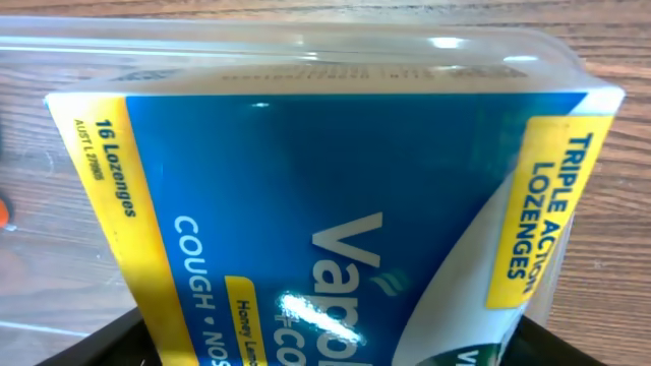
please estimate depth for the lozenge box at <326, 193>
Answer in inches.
Close to 2.0in.
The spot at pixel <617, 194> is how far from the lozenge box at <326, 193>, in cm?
approx 19.2cm
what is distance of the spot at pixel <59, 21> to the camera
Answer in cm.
17.7cm, roughly.
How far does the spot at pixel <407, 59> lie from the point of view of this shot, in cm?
Approximately 16.1cm.
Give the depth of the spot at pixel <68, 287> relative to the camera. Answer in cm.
I'd estimate 23.3cm.
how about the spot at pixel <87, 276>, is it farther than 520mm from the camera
no
